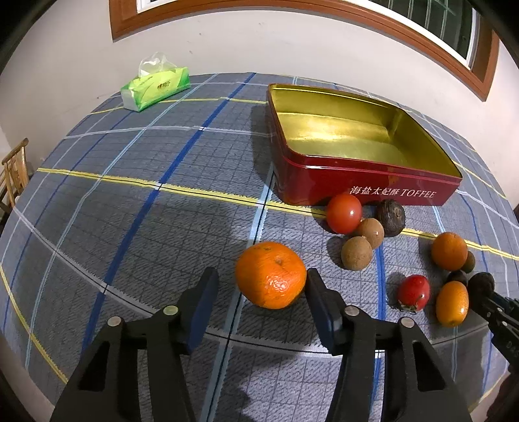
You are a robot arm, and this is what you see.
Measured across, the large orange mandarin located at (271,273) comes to 3.9 centimeters.
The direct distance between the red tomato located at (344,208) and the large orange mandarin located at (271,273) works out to 7.6 centimeters.
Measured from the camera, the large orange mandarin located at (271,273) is 10.0 centimeters away.
